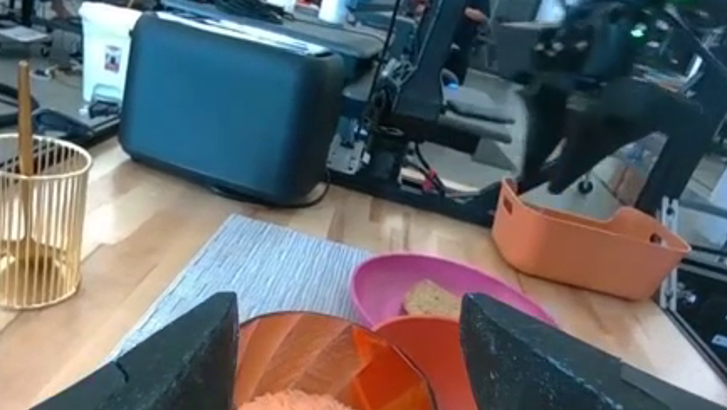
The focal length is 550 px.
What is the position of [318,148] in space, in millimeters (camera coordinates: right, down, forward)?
(-55, -66, 643)

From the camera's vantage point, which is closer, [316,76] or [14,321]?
[14,321]

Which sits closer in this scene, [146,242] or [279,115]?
[146,242]

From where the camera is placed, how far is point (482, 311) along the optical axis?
98 millimetres

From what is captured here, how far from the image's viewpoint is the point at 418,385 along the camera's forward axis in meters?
0.230

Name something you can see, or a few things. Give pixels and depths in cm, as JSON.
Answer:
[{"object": "gold spoon", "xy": [22, 113], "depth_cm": 28.4}]

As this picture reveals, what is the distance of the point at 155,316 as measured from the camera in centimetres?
38.7

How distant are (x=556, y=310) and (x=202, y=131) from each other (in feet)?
1.429

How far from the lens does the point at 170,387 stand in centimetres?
6.4

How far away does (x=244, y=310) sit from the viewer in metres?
0.428

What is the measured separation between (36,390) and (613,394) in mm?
327

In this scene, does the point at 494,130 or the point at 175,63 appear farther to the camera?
the point at 494,130

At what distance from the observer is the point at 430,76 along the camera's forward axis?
0.703m

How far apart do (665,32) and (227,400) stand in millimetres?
457

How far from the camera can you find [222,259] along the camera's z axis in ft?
1.615

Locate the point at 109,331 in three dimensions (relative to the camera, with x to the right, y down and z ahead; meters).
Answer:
(-0.177, 0.088, 0.359)

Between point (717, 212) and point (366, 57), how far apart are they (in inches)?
142.22

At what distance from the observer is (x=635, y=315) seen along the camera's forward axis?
0.653 m
